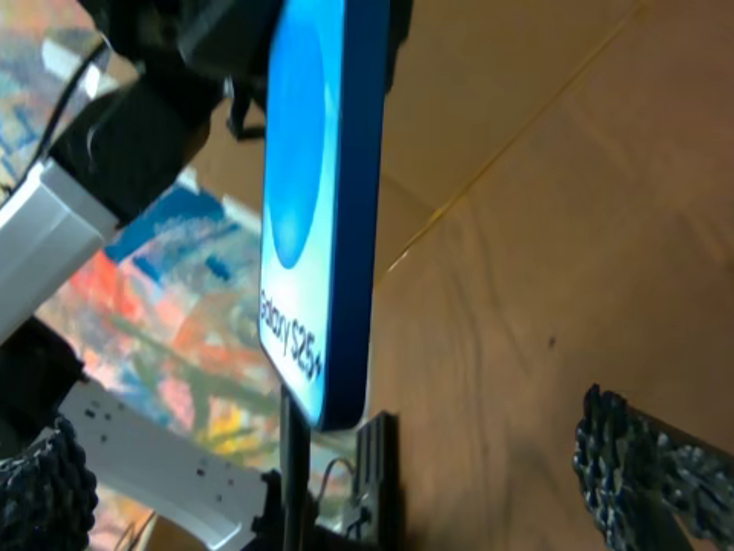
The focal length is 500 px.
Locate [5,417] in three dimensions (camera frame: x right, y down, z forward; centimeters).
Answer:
(-25.3, 9.9, 32.1)

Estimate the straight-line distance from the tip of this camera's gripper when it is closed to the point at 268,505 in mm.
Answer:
396

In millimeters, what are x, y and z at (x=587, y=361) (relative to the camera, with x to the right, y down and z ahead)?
(190, 75, 450)

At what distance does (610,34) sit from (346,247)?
31.55 inches

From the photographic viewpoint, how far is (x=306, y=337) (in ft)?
0.296

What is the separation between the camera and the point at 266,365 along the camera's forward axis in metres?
1.145

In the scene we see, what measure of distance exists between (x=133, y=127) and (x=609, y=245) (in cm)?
44.5

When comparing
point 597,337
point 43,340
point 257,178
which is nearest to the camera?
point 43,340

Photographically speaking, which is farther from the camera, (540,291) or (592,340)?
(540,291)

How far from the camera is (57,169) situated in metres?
0.242

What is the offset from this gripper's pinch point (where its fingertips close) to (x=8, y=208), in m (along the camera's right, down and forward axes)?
(-0.193, -0.072, 0.165)

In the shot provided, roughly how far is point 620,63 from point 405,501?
604 millimetres

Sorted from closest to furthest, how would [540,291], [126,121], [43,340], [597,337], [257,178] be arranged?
[126,121]
[43,340]
[597,337]
[540,291]
[257,178]

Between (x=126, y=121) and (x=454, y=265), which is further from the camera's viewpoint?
(x=454, y=265)

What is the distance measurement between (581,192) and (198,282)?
748 millimetres

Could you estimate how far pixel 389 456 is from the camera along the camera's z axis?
60.1 centimetres

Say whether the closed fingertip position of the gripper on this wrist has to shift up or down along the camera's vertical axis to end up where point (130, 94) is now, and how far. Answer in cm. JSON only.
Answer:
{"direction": "up", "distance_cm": 12.3}

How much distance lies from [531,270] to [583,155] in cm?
16.1

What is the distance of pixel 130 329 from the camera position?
1.093 meters

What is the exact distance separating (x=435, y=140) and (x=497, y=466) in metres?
0.529

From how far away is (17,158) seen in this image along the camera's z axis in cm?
87.2

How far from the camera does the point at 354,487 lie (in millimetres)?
597

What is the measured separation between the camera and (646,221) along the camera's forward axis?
0.483 m

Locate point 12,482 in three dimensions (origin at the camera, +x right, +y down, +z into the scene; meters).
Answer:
(-0.054, 0.032, 0.070)

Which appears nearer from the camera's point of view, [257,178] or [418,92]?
[418,92]

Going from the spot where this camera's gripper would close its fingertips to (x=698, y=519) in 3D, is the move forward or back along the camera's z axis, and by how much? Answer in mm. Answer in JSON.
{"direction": "back", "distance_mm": 28}

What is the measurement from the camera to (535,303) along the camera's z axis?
0.550 m
